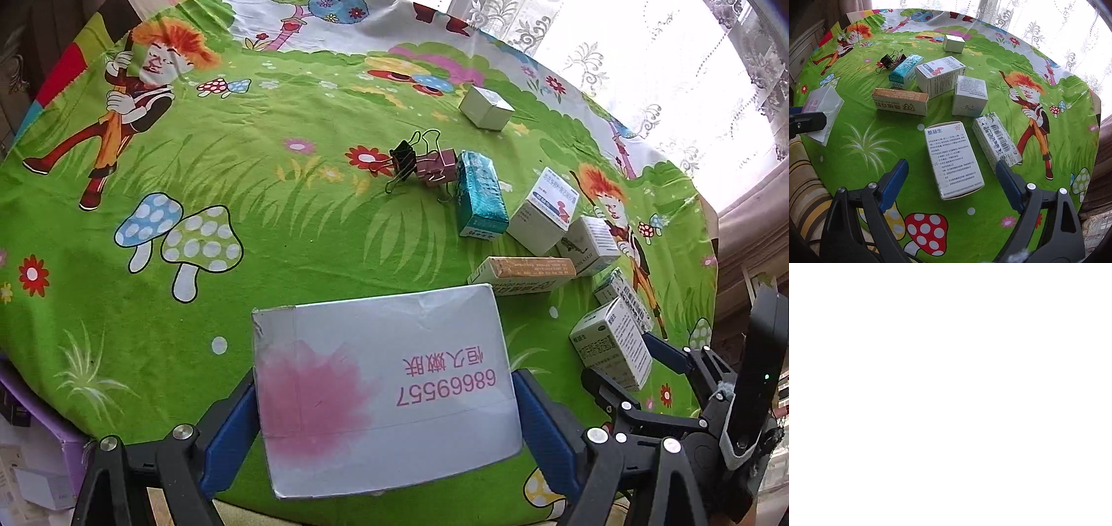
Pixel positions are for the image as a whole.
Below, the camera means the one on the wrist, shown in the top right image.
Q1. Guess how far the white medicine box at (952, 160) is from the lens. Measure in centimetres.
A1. 10.5 centimetres.

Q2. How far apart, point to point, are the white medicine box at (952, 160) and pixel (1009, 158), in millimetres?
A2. 68 millimetres.

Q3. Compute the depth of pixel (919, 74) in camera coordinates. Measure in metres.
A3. 0.160 metres.

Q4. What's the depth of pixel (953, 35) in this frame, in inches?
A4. 13.2 inches.

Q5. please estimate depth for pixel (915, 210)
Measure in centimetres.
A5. 10.8 centimetres.

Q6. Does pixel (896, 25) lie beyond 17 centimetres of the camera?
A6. Yes.

